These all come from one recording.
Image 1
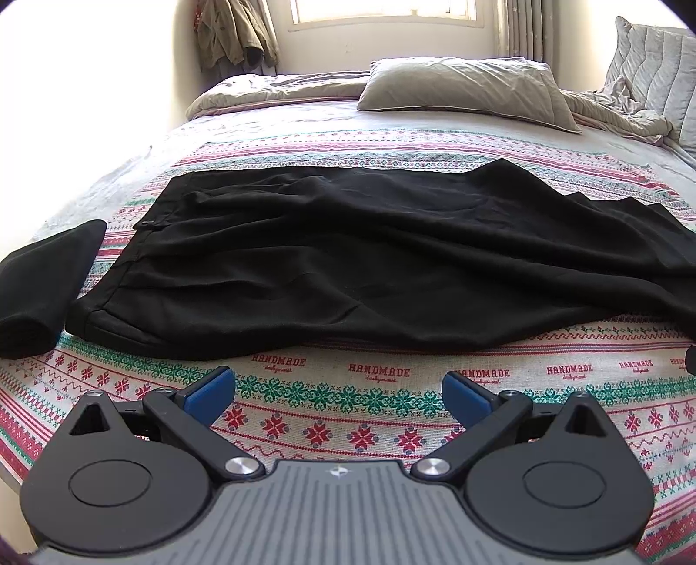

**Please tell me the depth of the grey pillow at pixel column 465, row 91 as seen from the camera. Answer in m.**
~0.697 m.

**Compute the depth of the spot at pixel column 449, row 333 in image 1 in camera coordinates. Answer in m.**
~0.214 m.

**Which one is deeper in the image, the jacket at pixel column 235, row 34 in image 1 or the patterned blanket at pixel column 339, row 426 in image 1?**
The jacket.

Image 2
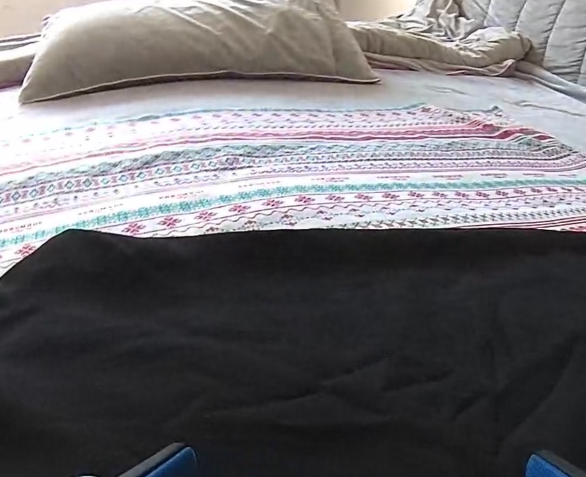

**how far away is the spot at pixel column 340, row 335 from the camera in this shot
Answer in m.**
~0.259 m.

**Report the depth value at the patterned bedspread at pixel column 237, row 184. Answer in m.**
~0.448 m.

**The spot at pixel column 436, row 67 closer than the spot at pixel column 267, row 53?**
No.

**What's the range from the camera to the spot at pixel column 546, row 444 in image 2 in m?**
~0.200 m.

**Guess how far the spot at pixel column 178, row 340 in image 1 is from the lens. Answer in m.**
~0.231 m.

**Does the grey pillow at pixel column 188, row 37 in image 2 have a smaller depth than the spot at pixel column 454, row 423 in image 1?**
No.

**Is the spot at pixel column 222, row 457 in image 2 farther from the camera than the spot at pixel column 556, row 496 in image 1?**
Yes.

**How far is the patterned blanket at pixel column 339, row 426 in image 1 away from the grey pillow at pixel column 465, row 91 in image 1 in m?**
~0.883 m.

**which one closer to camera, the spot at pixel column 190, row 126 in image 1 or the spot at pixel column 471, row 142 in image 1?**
The spot at pixel column 471, row 142 in image 1.

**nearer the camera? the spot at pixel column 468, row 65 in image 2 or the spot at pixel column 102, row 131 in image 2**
The spot at pixel column 102, row 131 in image 2.

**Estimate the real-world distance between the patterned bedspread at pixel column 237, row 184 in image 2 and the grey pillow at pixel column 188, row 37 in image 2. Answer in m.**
~0.514 m.

